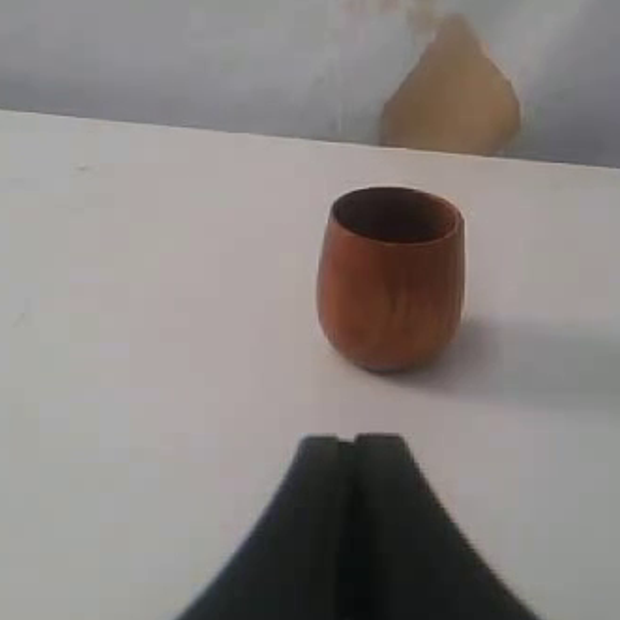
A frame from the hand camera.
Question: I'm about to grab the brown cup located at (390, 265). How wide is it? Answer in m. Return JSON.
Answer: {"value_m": 0.069}

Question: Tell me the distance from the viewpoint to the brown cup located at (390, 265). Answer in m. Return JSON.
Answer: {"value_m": 0.421}

